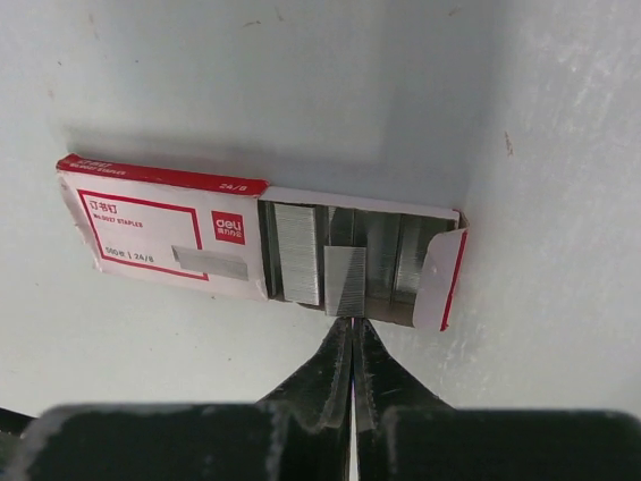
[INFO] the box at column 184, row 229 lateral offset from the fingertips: left 52 millimeters
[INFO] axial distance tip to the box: 16 millimeters
